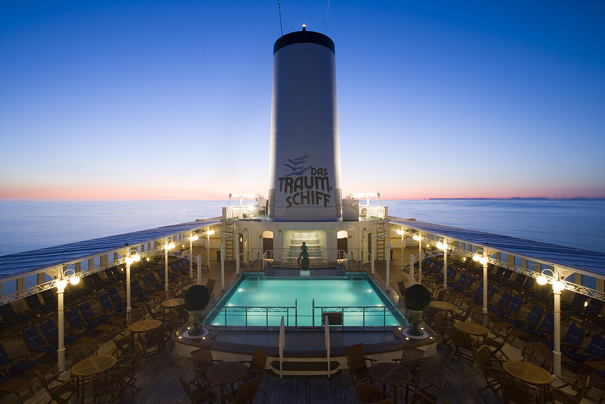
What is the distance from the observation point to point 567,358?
6582 millimetres

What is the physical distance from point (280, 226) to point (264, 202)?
932 centimetres

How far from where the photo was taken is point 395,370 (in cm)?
575

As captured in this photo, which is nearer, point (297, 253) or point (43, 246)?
point (297, 253)

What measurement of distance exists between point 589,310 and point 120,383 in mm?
13921

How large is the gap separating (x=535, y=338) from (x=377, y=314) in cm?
423

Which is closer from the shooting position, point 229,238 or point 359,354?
point 359,354

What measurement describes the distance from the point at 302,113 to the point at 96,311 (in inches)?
596

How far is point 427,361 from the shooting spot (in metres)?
7.22

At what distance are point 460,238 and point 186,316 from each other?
32.6ft

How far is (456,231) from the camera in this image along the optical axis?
567 inches

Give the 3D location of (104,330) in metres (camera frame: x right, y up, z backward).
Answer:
(-5.48, -3.56, -8.20)

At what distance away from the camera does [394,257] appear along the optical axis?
20156mm

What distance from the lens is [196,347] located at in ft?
23.9

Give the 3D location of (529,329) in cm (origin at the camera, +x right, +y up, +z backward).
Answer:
(644, -360, -837)

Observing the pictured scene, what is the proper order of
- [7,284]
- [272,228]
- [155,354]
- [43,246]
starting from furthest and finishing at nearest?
[43,246]
[7,284]
[272,228]
[155,354]

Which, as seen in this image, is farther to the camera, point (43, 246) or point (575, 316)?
point (43, 246)

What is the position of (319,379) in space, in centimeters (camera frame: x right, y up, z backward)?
(37, -393, -655)

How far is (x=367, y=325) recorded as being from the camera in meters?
8.59

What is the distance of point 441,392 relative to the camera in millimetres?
6059

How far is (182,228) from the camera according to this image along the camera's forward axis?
15688mm

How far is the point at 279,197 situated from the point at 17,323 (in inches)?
523

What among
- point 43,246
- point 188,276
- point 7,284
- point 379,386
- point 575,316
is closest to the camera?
point 379,386
